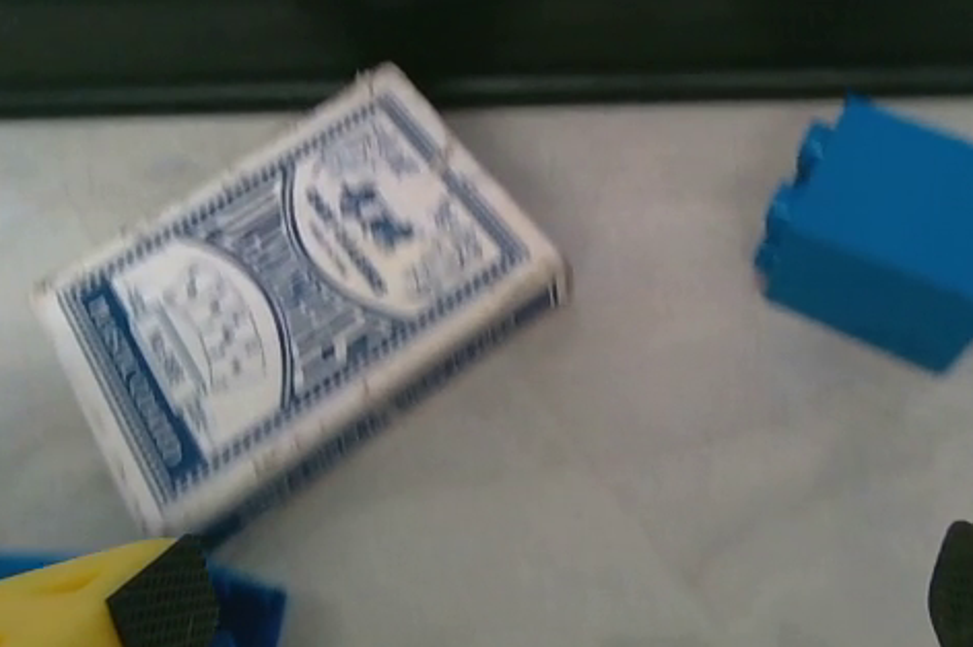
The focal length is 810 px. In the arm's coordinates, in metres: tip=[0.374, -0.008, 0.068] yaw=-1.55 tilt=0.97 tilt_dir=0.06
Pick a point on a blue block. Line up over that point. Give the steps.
Blue block: pixel (901, 231)
Where the gripper would land: (595, 631)
Gap right in the picture ≈ 0.056 m
Gap up in the picture ≈ 0.061 m
Picture right, in the arm's axes = (cos(yaw), sin(yaw)) = (cos(-1.55), sin(-1.55)) = (0.021, -1.000)
Picture up, in the arm's axes = (-sin(yaw), cos(yaw)) = (1.000, 0.021)
Move = gap right * picture right + gap up * picture up = 0.056 * (0.021, -1.000) + 0.061 * (1.000, 0.021) = (0.062, -0.055) m
Target = tip + move = (0.374, -0.008) + (0.062, -0.055) = (0.436, -0.063) m
Length of the move = sqrt(0.062^2 + (-0.055)^2) = 0.083 m
Already lined up (within 0.02 m)? 0.083 >= 0.02, so no
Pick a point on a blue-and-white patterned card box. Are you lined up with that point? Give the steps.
Blue-and-white patterned card box: pixel (304, 293)
Where the gripper would land: (595, 631)
Gap right in the picture ≈ -0.054 m
Gap up in the picture ≈ 0.059 m
Picture right, in the arm's axes = (cos(yaw), sin(yaw)) = (cos(-1.55), sin(-1.55)) = (0.021, -1.000)
Picture up, in the arm's axes = (-sin(yaw), cos(yaw)) = (1.000, 0.021)
Move = gap right * picture right + gap up * picture up = -0.054 * (0.021, -1.000) + 0.059 * (1.000, 0.021) = (0.058, 0.055) m
Target = tip + move = (0.374, -0.008) + (0.058, 0.055) = (0.432, 0.047) m
Length of the move = sqrt(0.058^2 + 0.055^2) = 0.080 m
Lined up (within 0.02 m)? 0.080 >= 0.02, so no
